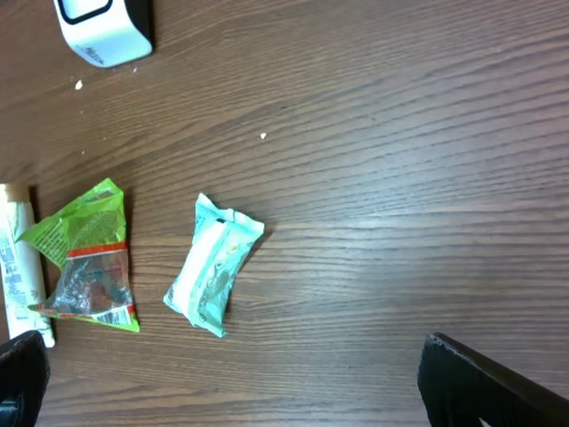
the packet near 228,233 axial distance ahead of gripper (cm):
25
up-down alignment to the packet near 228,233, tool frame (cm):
10 down
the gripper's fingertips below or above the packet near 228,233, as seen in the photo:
below
